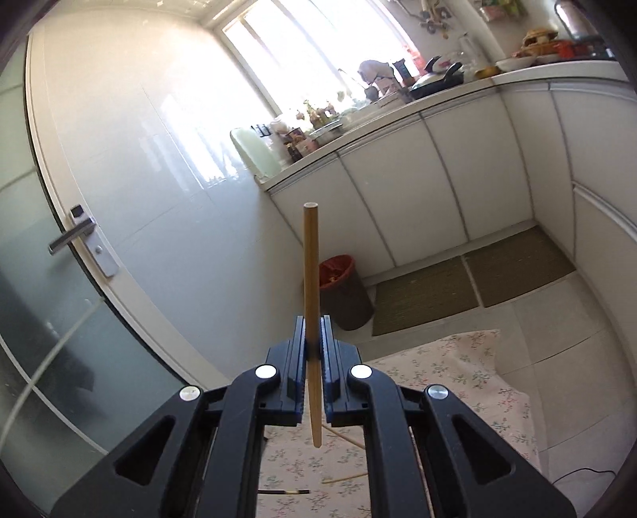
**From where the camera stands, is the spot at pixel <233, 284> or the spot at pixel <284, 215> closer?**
The spot at pixel <233, 284>, by the look of it.

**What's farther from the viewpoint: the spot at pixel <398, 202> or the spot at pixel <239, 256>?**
It's the spot at pixel <398, 202>.

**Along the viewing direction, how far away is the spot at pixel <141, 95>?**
Its depth is about 62.1 cm.

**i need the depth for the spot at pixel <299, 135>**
Depth: 149.5 cm.

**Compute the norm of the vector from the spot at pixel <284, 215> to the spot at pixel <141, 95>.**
The distance is about 91.9 cm.

